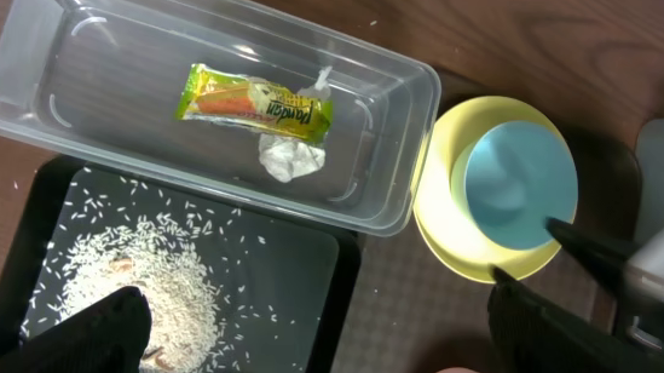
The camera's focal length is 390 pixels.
Lining my fingers up with the white tissue seen at (290, 159) takes a sideways move of 2.1 centimetres to the left.
To center on the snack wrapper seen at (234, 99), the arm must translate left.
From the end effector fingertips to the black tray seen at (298, 273) it is 28.8 centimetres.
In the gripper's forward direction, the gap from the tips to the white tissue seen at (290, 159) measures 23.8 centimetres.
Depth-wise, along the approach, the snack wrapper seen at (234, 99) lies in front of the fingers by 25.9 centimetres.
